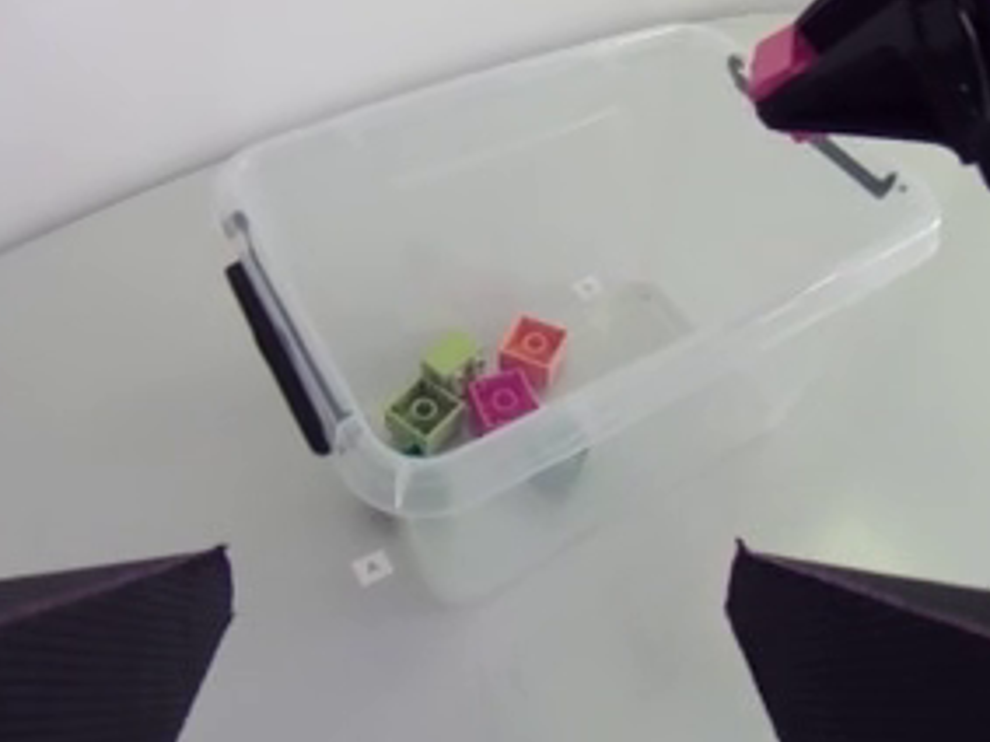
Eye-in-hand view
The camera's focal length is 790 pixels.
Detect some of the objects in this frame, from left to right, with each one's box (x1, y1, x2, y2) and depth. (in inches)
clear plastic storage bin: [220, 28, 938, 598], 18.2 in
green cube: [385, 378, 465, 455], 16.7 in
green cube: [420, 332, 486, 399], 17.2 in

